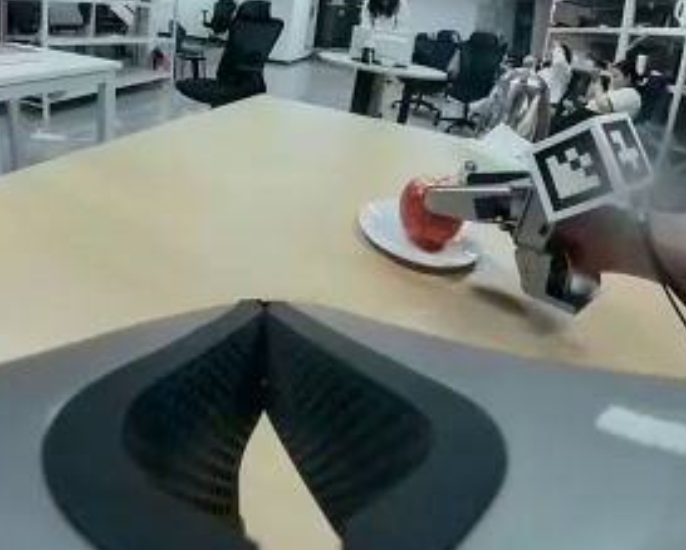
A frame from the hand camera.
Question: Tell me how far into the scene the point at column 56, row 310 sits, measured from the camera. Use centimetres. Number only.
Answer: 26.3

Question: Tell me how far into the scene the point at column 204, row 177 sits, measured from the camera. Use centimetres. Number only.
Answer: 50.2

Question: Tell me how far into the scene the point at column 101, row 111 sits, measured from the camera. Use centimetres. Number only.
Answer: 111.3

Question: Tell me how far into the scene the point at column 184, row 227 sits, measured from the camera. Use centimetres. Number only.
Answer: 40.0

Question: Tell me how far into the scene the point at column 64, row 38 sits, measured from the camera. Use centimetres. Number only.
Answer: 211.5

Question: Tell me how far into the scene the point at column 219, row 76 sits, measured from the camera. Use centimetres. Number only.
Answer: 237.5

